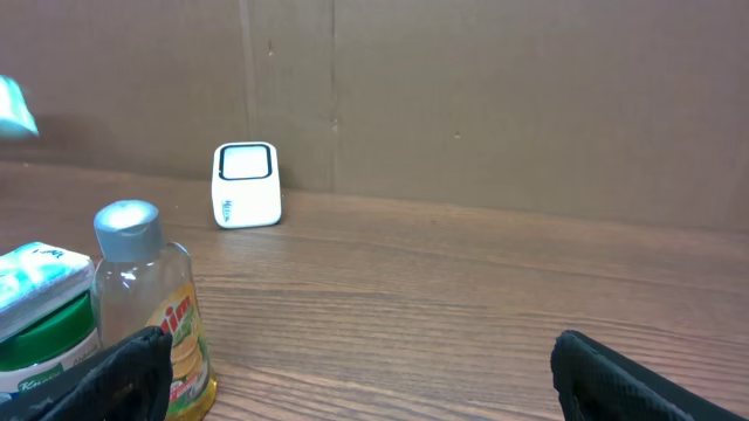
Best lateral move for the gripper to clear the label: right.
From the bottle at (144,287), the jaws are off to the right as seen in the photo.
